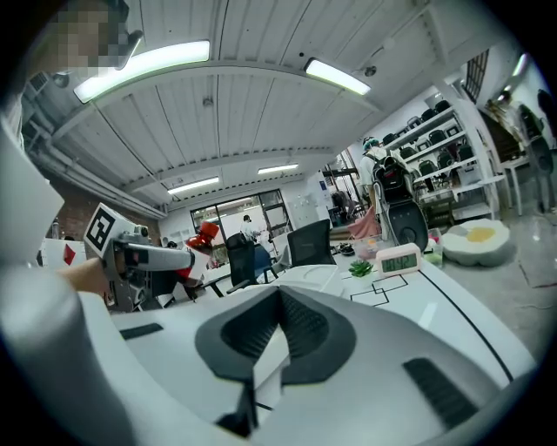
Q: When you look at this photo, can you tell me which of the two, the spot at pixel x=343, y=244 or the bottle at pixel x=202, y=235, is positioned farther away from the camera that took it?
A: The spot at pixel x=343, y=244 is more distant.
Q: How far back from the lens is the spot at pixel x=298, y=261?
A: It's about 120.5 centimetres away.
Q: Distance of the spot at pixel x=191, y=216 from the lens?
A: 365.6 centimetres, roughly.
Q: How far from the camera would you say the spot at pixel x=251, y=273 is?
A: It's roughly 130.3 centimetres from the lens.
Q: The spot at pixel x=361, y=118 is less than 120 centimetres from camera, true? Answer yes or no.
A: No
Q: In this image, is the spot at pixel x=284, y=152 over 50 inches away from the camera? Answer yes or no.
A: Yes
